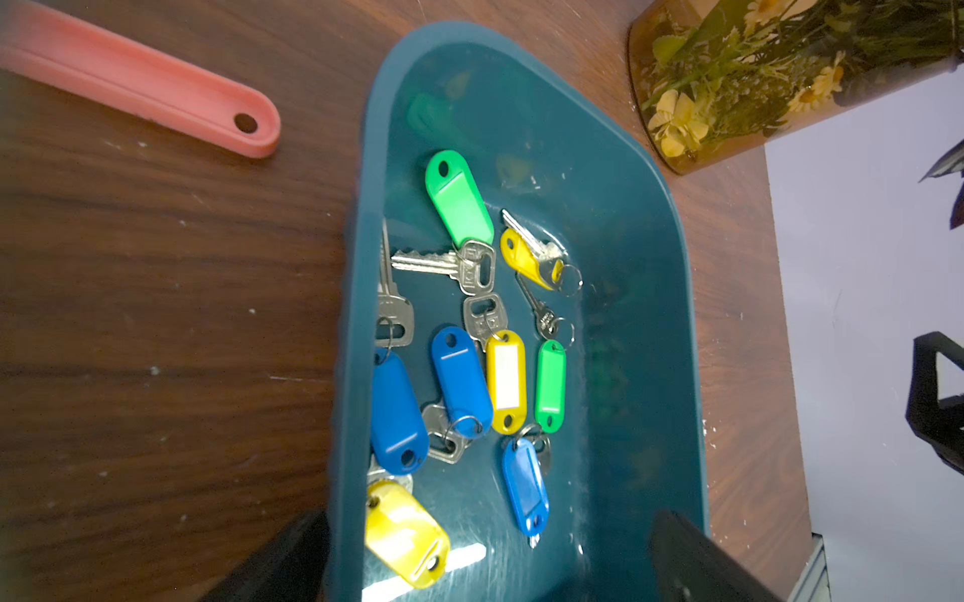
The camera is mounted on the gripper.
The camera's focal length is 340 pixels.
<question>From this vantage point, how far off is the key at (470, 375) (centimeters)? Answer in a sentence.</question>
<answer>The distance between the lens and the key at (470, 375) is 15.6 cm.</answer>
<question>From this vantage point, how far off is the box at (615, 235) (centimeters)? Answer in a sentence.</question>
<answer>The distance between the lens and the box at (615, 235) is 18.8 cm.</answer>
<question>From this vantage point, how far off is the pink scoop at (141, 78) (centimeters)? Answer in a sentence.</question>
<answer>The distance between the lens and the pink scoop at (141, 78) is 10.0 cm.</answer>
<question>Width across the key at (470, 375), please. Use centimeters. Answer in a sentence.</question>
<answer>The physical width of the key at (470, 375) comes out to 2.1 cm.</answer>
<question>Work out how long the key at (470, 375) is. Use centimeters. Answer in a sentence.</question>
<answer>The physical length of the key at (470, 375) comes to roughly 4.9 cm.</answer>
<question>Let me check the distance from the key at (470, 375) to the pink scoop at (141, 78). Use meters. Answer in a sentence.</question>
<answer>The actual distance between the key at (470, 375) and the pink scoop at (141, 78) is close to 0.143 m.</answer>
